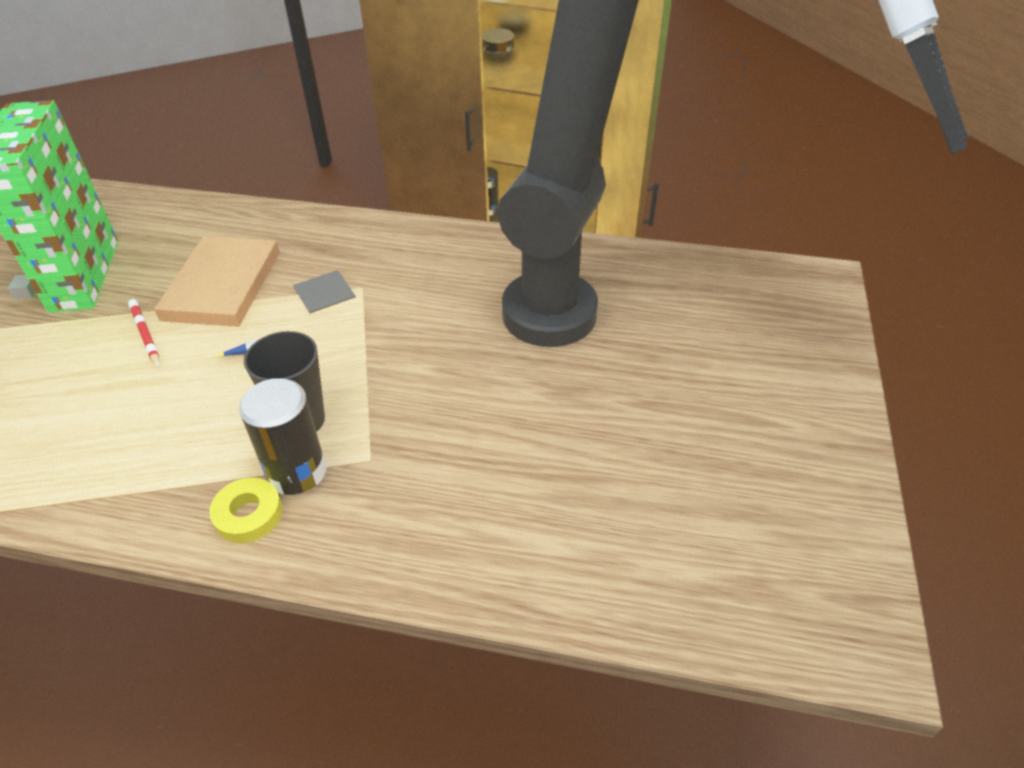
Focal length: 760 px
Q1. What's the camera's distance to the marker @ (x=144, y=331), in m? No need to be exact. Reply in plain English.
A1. Depth: 1.0m.

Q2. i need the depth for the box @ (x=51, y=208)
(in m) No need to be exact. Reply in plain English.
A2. Maybe 1.0m.

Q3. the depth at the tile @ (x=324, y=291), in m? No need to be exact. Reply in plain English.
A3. The tile @ (x=324, y=291) sits about 1.1m away.

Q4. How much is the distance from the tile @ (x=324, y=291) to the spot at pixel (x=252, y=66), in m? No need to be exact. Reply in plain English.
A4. Just about 2.7m.

